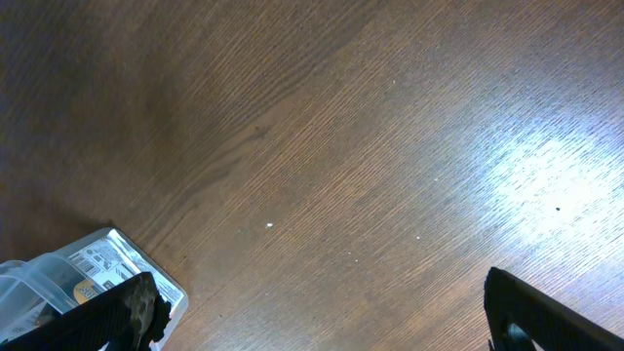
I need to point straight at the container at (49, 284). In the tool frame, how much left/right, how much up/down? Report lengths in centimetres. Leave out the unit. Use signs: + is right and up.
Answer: [-17.9, -8.6]
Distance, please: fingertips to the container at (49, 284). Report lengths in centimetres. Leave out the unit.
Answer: 21.8
